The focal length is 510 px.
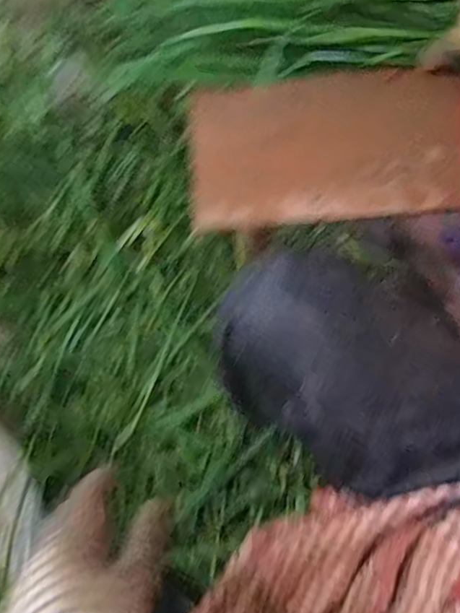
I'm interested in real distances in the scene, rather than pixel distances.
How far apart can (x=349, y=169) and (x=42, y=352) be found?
51.8 centimetres

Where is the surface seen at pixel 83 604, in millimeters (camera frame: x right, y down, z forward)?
(-77, 157, 335)

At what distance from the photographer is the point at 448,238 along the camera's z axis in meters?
0.812

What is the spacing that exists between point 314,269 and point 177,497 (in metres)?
0.465

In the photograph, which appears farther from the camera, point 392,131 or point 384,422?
point 392,131

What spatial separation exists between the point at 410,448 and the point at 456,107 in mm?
305

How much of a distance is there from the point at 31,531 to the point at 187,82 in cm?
54.2

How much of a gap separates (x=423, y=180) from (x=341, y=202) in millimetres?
79

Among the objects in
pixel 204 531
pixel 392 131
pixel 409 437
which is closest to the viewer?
pixel 409 437

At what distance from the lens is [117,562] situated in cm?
35.7

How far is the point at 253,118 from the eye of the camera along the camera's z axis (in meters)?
0.441

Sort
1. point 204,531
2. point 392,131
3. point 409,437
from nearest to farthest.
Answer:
point 409,437 → point 392,131 → point 204,531

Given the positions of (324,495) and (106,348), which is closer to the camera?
(324,495)

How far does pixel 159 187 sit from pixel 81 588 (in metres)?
0.589

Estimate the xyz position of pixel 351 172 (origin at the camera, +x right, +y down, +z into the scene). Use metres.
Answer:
(0.110, -0.122, 0.434)

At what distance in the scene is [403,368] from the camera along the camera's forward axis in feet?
1.244

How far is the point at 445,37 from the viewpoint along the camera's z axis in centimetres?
38.9

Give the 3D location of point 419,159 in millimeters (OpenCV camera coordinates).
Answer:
(174, -135, 431)

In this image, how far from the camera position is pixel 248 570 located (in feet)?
1.442

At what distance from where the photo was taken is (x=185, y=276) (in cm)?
77.1

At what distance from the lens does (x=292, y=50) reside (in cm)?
42.2

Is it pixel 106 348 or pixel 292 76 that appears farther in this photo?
pixel 106 348

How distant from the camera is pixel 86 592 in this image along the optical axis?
338mm
